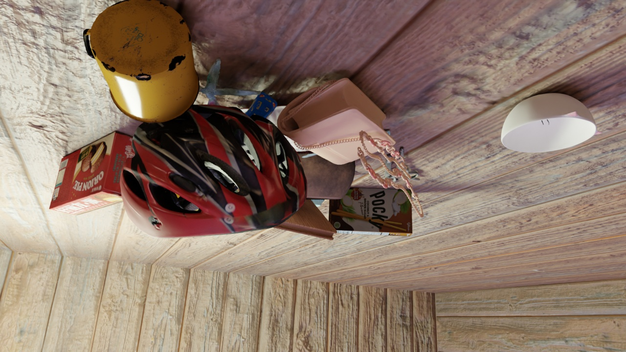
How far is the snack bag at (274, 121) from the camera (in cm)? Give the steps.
Edges: (243, 108), (308, 156)
True size: about 12.9 cm
Size in the image = sqrt((308 - 243)^2 + (156 - 108)^2) = 81 px
Focal length: about 450 px
Depth = focal length * true size / size in the image = 450 * 12.9 / 81 = 71.7 cm
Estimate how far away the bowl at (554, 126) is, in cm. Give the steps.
Edges: (500, 136), (594, 120)
True size: about 13.1 cm
Size in the image = sqrt((594 - 500)^2 + (136 - 120)^2) = 95 px
Depth = focal length * true size / size in the image = 450 * 13.1 / 95 = 62.1 cm
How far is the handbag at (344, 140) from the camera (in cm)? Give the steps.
Edges: (277, 125), (422, 207)
True size: about 22.4 cm
Size in the image = sqrt((422 - 277)^2 + (207 - 125)^2) = 167 px
Depth = focal length * true size / size in the image = 450 * 22.4 / 167 = 60.4 cm
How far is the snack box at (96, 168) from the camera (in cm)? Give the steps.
Edges: (50, 209), (131, 137)
True size: about 20.8 cm
Size in the image = sqrt((131 - 50)^2 + (209 - 137)^2) = 108 px
Depth = focal length * true size / size in the image = 450 * 20.8 / 108 = 86.7 cm
